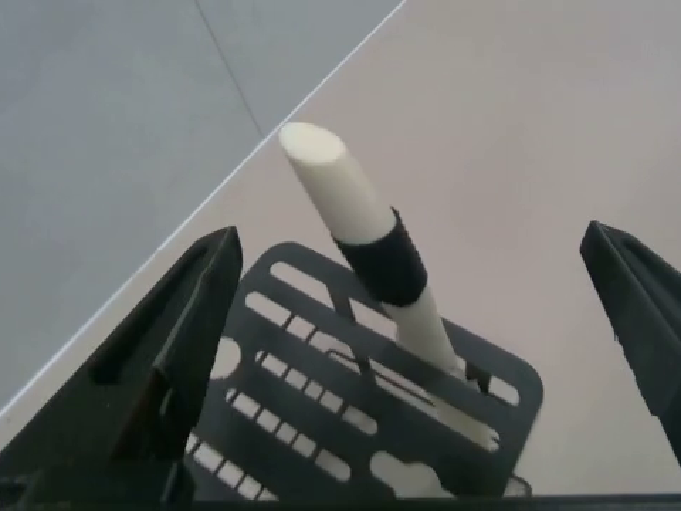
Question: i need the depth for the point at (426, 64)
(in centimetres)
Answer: 67.8 cm

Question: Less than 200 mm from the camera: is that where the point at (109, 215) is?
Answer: no

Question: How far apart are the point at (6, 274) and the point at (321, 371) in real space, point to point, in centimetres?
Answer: 41.9 cm

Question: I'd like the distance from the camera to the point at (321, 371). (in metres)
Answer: 0.164 m

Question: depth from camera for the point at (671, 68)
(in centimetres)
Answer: 53.8 cm

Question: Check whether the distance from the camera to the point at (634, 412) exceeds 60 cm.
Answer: no

